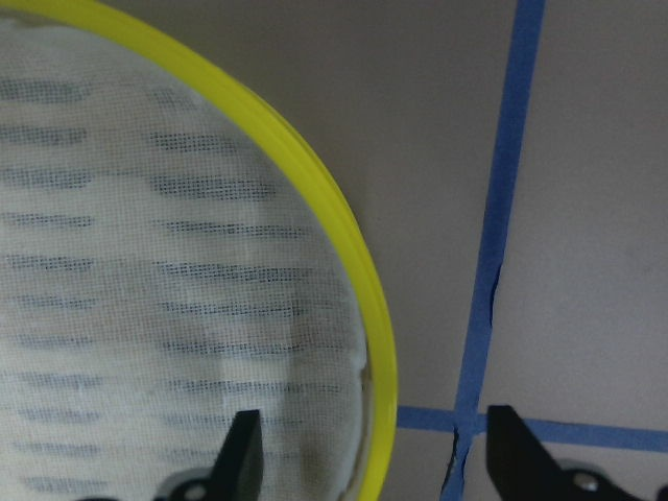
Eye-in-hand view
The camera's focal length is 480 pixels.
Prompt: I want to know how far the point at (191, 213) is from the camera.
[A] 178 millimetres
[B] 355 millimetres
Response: [A] 178 millimetres

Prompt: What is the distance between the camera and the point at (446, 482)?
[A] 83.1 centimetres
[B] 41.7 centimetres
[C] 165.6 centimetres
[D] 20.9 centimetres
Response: [D] 20.9 centimetres

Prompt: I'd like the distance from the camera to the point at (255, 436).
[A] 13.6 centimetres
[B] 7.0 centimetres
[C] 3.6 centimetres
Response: [A] 13.6 centimetres

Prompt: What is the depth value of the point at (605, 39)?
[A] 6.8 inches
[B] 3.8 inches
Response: [A] 6.8 inches

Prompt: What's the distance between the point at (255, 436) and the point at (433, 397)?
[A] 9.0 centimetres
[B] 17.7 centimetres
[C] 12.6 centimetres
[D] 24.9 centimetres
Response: [A] 9.0 centimetres

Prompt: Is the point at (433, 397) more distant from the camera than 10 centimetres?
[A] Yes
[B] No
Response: [A] Yes

